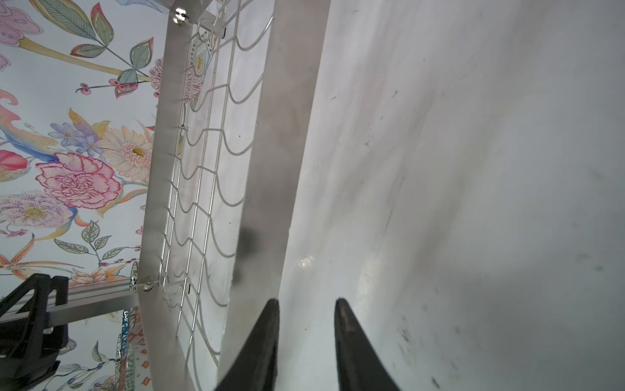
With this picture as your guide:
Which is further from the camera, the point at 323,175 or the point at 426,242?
the point at 323,175

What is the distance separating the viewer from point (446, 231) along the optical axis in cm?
10.0

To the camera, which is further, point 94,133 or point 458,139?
point 94,133

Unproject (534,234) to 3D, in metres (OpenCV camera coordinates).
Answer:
(0.084, 0.017, 0.080)

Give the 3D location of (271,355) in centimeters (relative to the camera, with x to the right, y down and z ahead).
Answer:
(-1.2, 5.9, 8.1)

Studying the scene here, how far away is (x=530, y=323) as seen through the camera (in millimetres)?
79

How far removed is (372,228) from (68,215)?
0.718 m

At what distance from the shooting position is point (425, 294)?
105 millimetres

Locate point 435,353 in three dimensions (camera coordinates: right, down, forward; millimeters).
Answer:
(60, 73, 100)

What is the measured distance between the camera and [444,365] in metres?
0.097

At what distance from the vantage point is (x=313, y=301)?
6.21 inches

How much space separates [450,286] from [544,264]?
0.033 meters

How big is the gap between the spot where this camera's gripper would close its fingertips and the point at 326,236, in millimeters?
63

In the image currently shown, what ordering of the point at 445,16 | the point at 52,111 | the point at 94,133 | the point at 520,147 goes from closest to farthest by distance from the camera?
the point at 520,147
the point at 445,16
the point at 52,111
the point at 94,133

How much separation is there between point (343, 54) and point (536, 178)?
0.123m

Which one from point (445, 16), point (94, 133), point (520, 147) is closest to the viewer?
point (520, 147)

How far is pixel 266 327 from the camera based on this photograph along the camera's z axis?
75 millimetres

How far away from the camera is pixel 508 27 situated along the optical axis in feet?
0.290

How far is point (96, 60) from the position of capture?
0.357m

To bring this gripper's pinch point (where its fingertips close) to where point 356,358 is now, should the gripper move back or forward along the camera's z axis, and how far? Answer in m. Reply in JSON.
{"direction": "back", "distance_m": 0.032}

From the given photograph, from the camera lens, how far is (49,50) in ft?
1.073

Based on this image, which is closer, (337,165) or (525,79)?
(525,79)

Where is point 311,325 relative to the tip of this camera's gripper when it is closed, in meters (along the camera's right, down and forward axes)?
(0.006, 0.044, 0.063)

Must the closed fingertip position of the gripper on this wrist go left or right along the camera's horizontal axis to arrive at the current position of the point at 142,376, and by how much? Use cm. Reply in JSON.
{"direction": "left", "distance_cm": 26.7}

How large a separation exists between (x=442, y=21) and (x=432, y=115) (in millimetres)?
43

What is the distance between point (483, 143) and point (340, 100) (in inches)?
3.40

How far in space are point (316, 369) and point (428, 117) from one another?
0.165m
